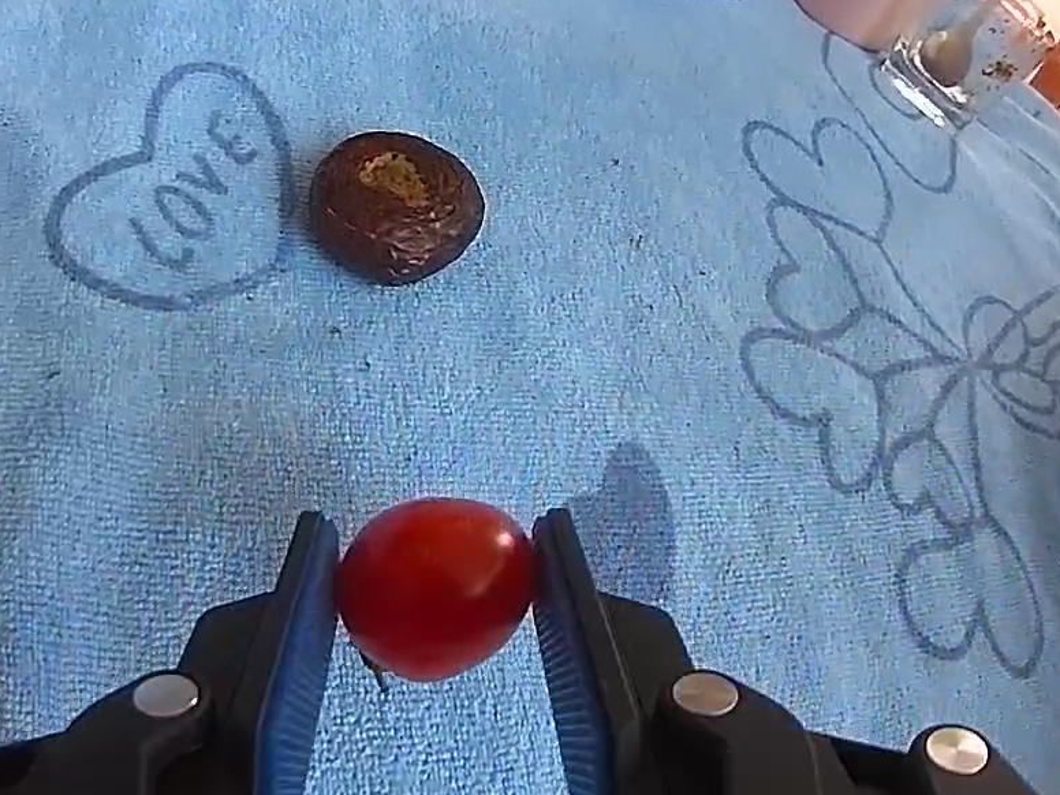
**Question:** Ranking the objects by how close they appear to the image's bottom edge, closest first, does the dark brown fruit at (x=394, y=209) rank above the red tomato at (x=435, y=586)?
[A] no
[B] yes
**Answer:** [A]

**Question:** Would it be incorrect to say the dark brown fruit at (x=394, y=209) sits farther from the lens than the red tomato at (x=435, y=586)?
[A] yes
[B] no
**Answer:** [B]

